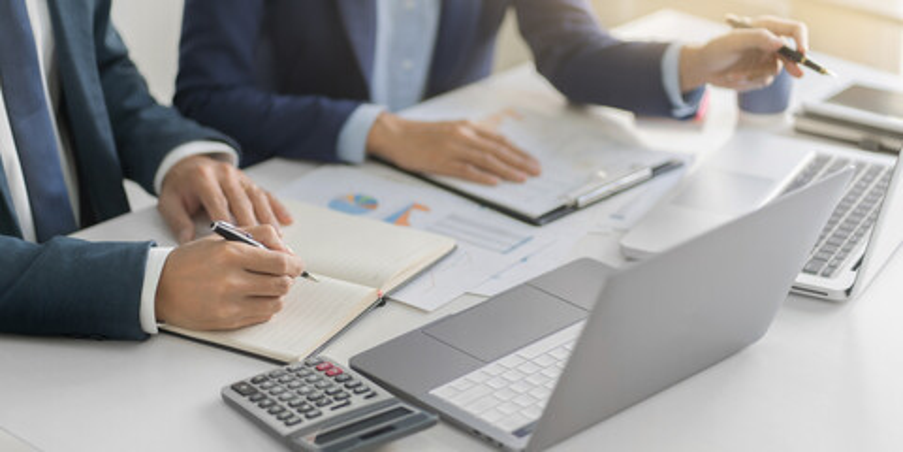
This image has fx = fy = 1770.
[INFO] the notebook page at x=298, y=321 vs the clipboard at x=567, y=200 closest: notebook page
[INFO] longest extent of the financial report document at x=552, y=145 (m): 0.28
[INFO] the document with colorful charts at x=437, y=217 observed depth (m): 1.57
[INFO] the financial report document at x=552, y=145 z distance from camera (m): 1.73
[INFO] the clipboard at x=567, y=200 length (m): 0.27
